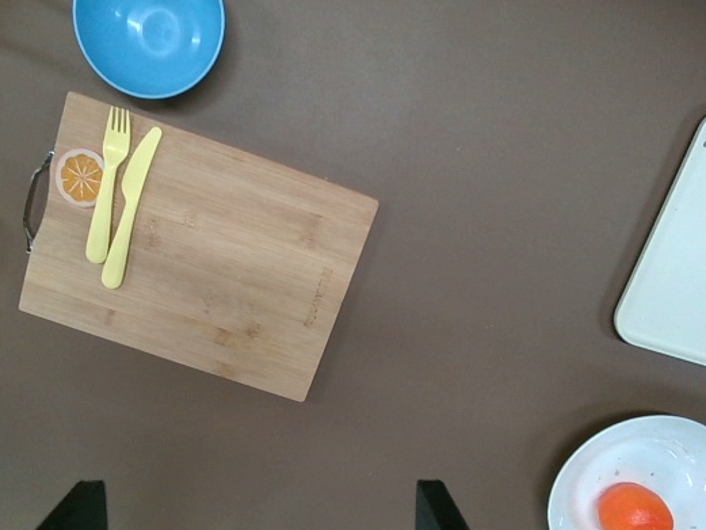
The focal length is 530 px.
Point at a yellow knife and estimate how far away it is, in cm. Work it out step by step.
Location: (138, 164)
Opposite edges: (107, 286), (148, 133)
Apparent size = √((148 - 107)² + (286 - 133)²) = 158 px
Actual size ≈ 16.5 cm
Distance from the camera = focal length · actual size / apparent size = 530 · 16.5 / 158 = 55.3 cm
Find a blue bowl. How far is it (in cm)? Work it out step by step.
Location: (148, 16)
Opposite edges: (75, 30), (224, 30)
Apparent size = 224 - 75 = 149 px
Actual size ≈ 13.4 cm
Distance from the camera = focal length · actual size / apparent size = 530 · 13.4 / 149 = 47.7 cm
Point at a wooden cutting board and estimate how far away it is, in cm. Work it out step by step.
Location: (247, 246)
Opposite edges: (47, 201), (341, 300)
Apparent size = √((341 - 47)² + (300 - 201)²) = 310 px
Actual size ≈ 32.3 cm
Distance from the camera = focal length · actual size / apparent size = 530 · 32.3 / 310 = 55.2 cm
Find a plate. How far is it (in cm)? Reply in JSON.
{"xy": [672, 456], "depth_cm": 61.7}
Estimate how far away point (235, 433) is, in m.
0.613
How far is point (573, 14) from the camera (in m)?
0.512
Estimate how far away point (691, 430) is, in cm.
59.5
